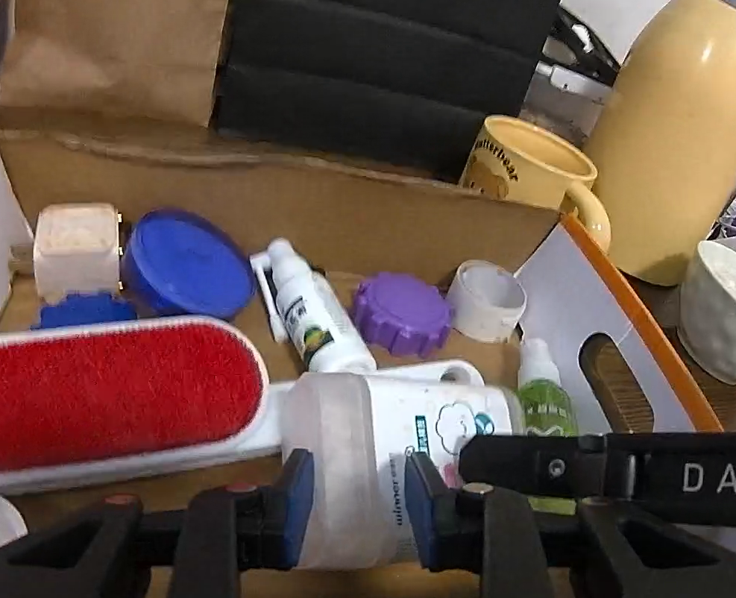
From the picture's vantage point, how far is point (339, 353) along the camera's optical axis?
9.23 inches

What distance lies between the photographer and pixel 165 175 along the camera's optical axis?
261 millimetres

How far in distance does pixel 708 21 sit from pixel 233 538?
0.46 m

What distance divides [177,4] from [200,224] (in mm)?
242

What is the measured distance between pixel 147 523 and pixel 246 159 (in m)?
0.21

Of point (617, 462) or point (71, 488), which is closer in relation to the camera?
point (617, 462)

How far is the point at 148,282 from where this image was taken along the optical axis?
0.23m

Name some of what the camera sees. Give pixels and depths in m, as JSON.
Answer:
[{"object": "white bowl", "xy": [732, 315], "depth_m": 0.322}, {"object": "red lint brush", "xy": [98, 394], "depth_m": 0.173}, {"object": "whole yellow thermos", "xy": [695, 129], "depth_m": 0.364}]

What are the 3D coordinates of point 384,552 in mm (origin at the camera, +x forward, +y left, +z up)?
(150, -5, -74)

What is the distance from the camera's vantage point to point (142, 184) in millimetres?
260

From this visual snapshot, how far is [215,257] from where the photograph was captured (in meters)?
0.27

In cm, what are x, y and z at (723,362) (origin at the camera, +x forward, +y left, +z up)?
(34.3, -25.9, -4.3)

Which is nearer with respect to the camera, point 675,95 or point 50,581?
point 50,581

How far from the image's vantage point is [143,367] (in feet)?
0.61

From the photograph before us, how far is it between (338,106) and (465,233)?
19.1cm

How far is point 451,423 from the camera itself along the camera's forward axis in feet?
0.61

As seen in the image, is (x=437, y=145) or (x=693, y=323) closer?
(x=693, y=323)

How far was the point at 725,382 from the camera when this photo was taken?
1.170 feet
